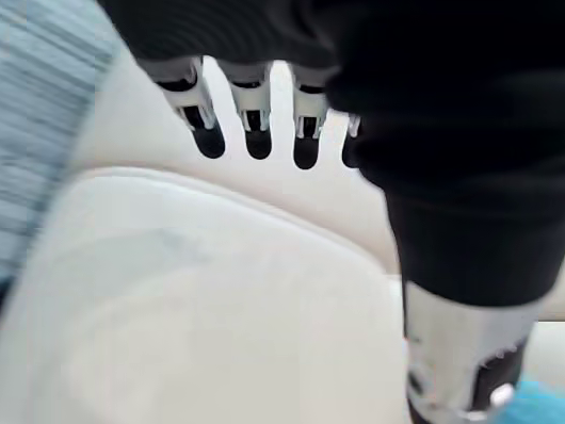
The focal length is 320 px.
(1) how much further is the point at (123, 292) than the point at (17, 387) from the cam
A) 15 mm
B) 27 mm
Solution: B
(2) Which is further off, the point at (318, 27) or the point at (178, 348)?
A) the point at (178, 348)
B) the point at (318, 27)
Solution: A
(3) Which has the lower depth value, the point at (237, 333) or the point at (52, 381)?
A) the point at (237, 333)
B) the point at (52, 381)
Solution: B
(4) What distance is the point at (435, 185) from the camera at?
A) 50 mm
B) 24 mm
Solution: A
